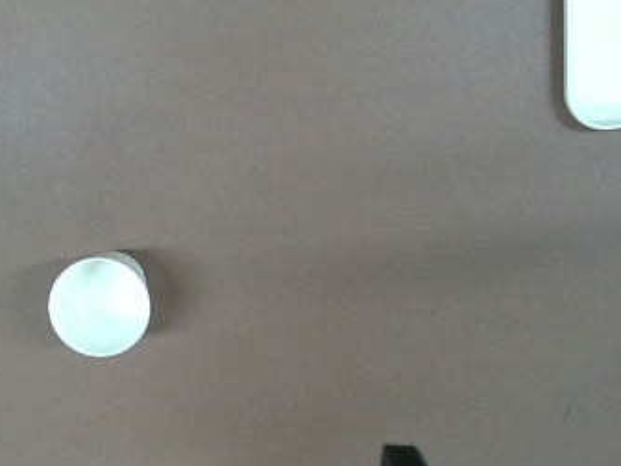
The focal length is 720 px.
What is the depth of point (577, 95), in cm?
60.3
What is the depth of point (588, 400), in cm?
64.7
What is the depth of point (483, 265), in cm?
62.9
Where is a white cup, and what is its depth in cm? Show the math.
Location: (100, 302)
Edge pixels: (49, 316), (149, 296)
Size in pixels = sqrt((149 - 49)^2 + (316 - 296)^2) = 102 px
Physical size ≈ 7.6 cm
Depth = focal length * physical size / size in pixels = 720 * 7.6 / 102 = 53.6 cm
